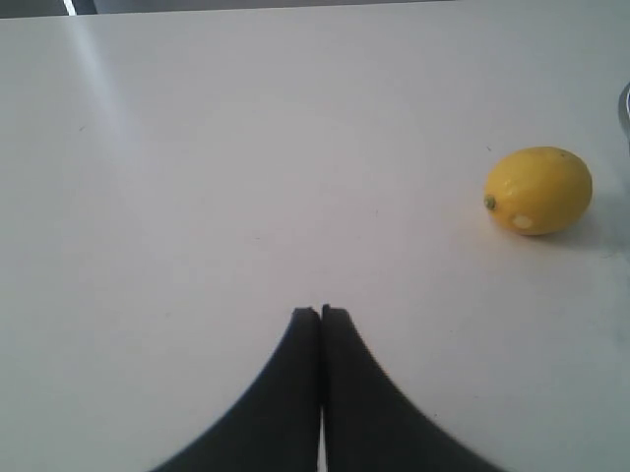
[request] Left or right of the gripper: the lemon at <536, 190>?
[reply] right
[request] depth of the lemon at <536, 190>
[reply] around 28.6 centimeters
